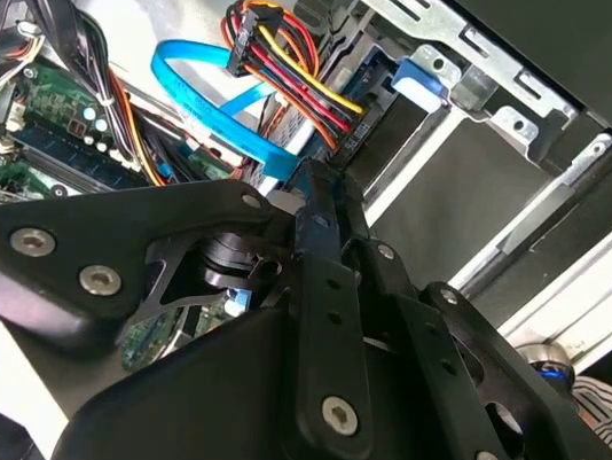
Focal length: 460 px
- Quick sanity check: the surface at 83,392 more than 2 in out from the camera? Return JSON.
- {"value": true}
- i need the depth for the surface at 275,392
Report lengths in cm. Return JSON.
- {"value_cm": 7.1}
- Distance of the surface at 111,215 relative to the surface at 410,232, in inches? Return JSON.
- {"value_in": 8.3}
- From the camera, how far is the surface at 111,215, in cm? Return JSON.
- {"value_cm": 8.3}
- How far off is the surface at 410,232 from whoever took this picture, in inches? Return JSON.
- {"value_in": 10.6}
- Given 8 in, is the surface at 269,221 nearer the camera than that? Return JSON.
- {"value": true}
